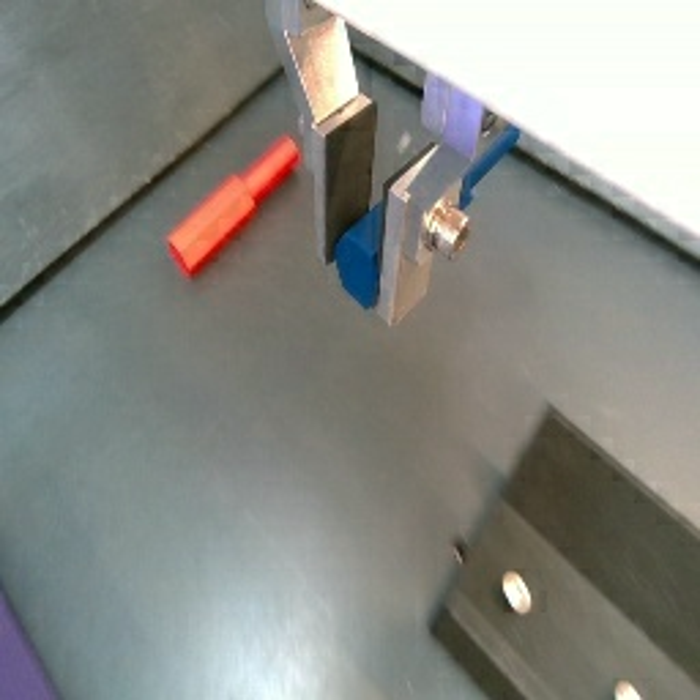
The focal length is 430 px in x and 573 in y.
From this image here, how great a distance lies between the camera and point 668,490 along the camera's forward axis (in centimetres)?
21.0

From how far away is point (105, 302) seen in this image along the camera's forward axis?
26.6 cm

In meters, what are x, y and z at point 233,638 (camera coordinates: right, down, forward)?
(-0.048, 0.096, 0.189)

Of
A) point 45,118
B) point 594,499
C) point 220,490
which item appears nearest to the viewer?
point 594,499

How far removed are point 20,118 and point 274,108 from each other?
168 millimetres

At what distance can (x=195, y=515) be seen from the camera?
21.2cm

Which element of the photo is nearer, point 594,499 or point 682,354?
point 594,499

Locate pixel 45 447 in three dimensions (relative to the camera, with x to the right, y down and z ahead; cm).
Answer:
(-16.0, 3.8, 22.8)

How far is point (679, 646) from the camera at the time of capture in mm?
174

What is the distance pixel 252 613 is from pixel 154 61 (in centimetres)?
27.6

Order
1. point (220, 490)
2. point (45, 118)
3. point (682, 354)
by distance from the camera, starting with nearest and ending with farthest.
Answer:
point (220, 490), point (682, 354), point (45, 118)

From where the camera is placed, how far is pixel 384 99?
33.8cm

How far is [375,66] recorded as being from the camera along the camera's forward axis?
354 millimetres

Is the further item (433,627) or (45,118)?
(45,118)

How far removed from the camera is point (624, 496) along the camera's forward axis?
17.6 centimetres

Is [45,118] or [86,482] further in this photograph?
[45,118]

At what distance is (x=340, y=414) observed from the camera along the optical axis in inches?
9.12

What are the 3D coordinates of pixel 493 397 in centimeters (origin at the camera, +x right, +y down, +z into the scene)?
(8.3, 1.8, 23.3)

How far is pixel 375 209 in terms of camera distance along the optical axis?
0.158 m

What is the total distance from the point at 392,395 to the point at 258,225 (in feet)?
0.421

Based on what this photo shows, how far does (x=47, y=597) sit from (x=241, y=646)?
94 millimetres

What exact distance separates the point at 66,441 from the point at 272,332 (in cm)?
11.9

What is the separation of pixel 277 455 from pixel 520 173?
0.736ft
